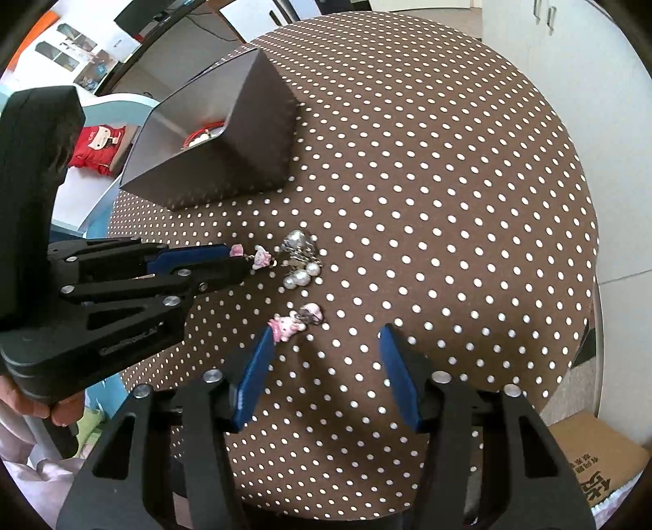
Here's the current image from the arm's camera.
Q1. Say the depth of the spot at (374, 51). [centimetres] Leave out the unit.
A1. 17.9

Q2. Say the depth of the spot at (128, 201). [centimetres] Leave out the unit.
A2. 28.0

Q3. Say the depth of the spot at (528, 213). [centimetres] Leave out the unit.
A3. 11.7

